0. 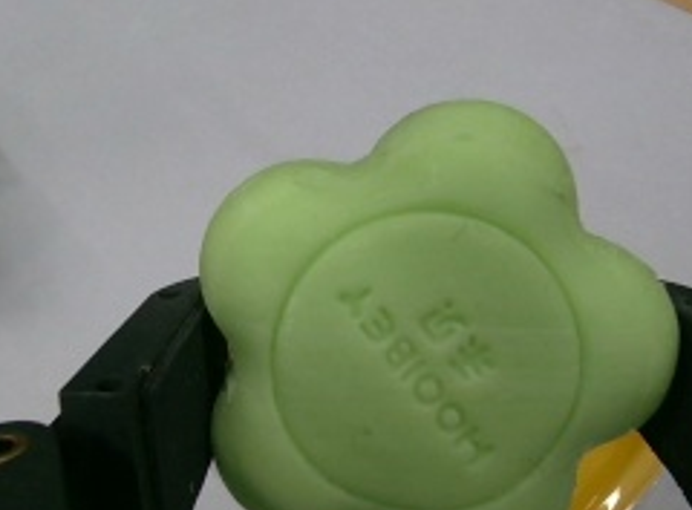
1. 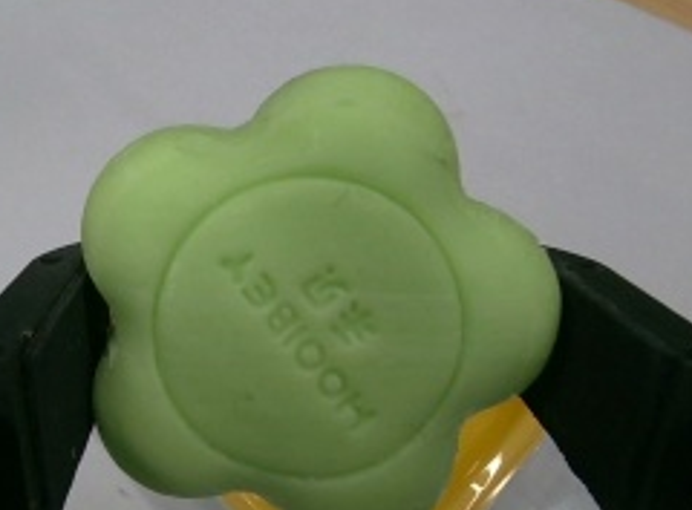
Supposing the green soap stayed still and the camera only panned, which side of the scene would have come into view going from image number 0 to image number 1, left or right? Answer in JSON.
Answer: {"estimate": "right"}
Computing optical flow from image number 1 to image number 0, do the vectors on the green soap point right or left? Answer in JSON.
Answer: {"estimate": "right"}
